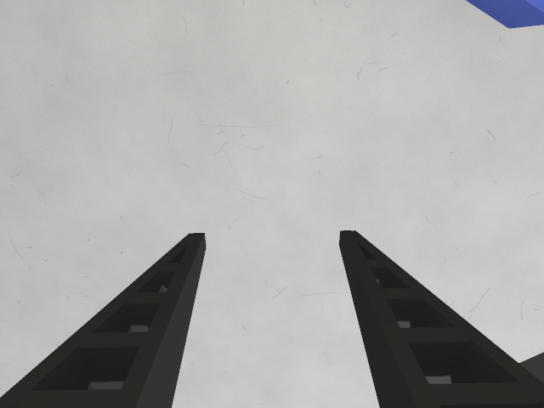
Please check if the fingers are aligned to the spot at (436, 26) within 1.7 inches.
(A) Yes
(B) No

B

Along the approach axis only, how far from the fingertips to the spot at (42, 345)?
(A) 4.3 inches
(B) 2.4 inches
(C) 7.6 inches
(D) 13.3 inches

A

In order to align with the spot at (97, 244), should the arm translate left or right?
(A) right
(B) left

B

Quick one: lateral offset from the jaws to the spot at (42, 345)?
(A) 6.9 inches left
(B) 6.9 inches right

A

